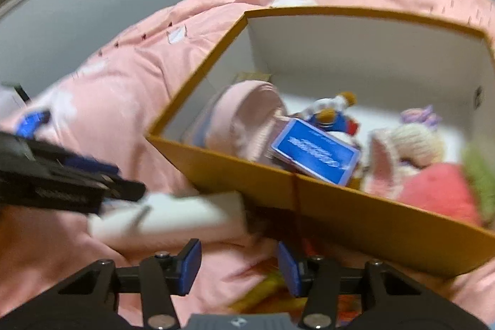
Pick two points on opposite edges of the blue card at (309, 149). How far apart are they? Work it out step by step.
Physical span ≈ 6.1 cm
Edge pixels: (280, 134), (352, 172)
Span in pixels = √((352 - 280)² + (172 - 134)²) = 81 px
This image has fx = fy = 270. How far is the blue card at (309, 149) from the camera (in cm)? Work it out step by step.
Depth = focal length · physical span / span in pixels = 270 · 6.1 / 81 = 20.3 cm
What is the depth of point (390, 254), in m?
0.181
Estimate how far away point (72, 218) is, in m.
0.215
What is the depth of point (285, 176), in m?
0.160
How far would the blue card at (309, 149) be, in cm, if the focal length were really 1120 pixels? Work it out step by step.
Depth = focal length · physical span / span in pixels = 1120 · 6.1 / 81 = 84.3 cm
